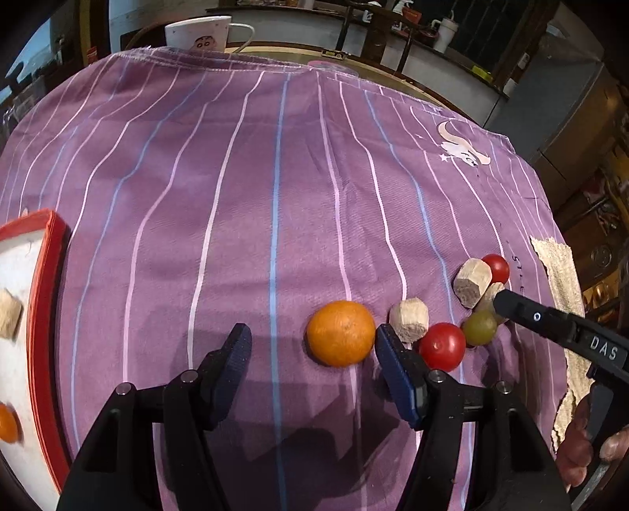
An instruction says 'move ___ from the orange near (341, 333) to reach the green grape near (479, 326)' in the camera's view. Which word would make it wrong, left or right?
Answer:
left
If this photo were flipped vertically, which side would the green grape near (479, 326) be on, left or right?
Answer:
right
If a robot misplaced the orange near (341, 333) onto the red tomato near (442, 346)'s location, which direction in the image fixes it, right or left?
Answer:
left
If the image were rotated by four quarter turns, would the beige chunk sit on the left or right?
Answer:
right
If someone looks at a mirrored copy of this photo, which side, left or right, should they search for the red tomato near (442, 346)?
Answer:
left
